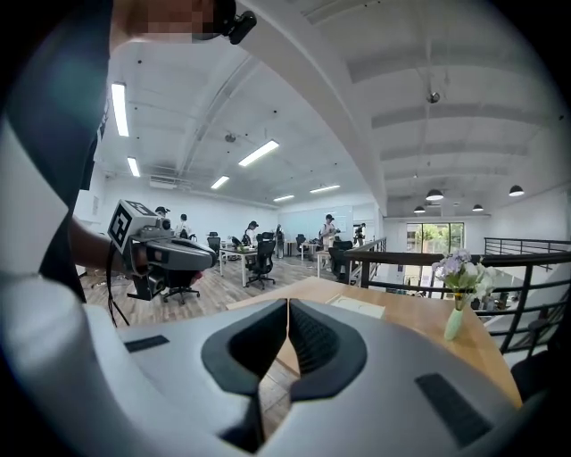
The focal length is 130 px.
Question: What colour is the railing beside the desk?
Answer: Black

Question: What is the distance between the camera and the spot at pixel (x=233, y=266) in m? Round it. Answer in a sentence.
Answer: Looking through the camera, the spot at pixel (x=233, y=266) is about 4.6 meters away.

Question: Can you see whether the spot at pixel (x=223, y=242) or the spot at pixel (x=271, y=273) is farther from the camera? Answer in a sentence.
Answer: Between the spot at pixel (x=223, y=242) and the spot at pixel (x=271, y=273), the one lying at greater depth is the spot at pixel (x=223, y=242).

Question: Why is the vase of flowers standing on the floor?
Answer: The vase of flowers is actually standing on a wooden table, not on the floor.

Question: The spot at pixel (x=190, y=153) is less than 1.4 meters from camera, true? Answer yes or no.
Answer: no

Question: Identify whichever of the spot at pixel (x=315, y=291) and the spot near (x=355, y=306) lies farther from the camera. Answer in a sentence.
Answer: From the camera's viewpoint, the farther of the spot at pixel (x=315, y=291) and the spot near (x=355, y=306) is the spot at pixel (x=315, y=291).

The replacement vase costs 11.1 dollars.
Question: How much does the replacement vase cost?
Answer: The replacement vase costs 11.1 dollars.

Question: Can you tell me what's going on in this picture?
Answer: A wide-angle view past gripper jaws shows a bright, white-walled workspace with a wooden table holding a vase of flowers, a person close by holding a device, and several people among desks and office chairs in the background.

